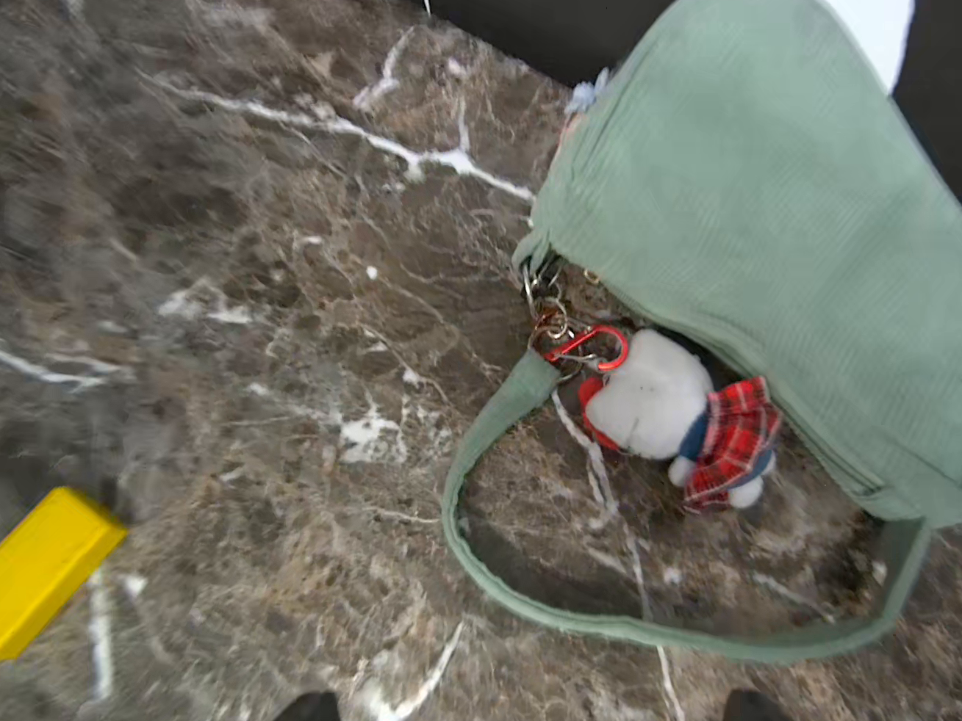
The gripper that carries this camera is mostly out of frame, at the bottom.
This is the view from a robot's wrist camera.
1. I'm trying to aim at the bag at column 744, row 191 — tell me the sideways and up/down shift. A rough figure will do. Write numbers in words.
nine centimetres right / eight centimetres up
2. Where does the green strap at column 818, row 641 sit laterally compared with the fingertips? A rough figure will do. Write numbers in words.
thirteen centimetres right
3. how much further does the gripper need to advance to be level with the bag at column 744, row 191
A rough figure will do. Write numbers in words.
seventeen centimetres
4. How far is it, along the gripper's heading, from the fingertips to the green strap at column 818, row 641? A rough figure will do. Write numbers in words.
ten centimetres
